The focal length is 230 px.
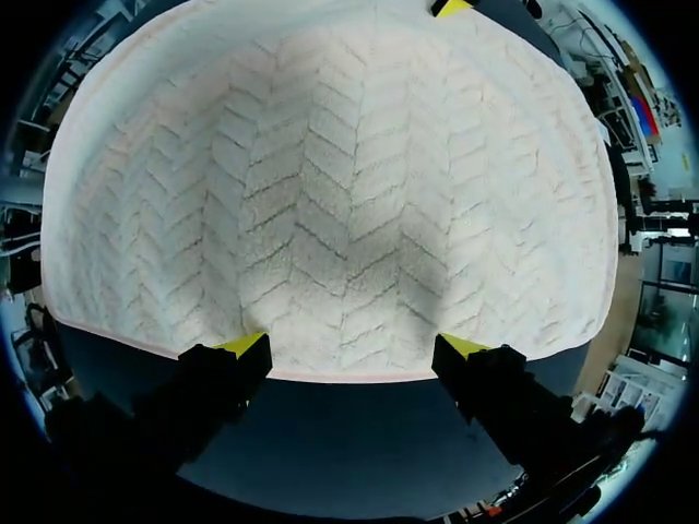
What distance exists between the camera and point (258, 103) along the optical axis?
103 mm

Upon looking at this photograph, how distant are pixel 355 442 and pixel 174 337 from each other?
0.448ft

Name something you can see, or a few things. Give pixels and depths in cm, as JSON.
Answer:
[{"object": "towel", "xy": [328, 187], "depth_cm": 11.0}]

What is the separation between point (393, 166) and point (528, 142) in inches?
4.63

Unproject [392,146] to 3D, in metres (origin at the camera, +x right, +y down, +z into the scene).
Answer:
(0.020, -0.060, 0.112)

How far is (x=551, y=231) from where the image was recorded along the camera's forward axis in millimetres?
125

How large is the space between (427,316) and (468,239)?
4.8 centimetres

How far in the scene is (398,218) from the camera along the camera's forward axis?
0.372 ft

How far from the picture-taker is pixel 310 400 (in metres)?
0.12

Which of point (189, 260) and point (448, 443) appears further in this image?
point (448, 443)

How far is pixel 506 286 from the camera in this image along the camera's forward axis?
121mm

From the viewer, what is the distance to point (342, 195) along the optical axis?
111mm

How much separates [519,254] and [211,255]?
0.601 feet

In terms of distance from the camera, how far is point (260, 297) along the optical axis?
108mm

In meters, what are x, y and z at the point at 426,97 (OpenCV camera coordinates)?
(0.045, -0.101, 0.113)

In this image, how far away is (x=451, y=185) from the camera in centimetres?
11.6
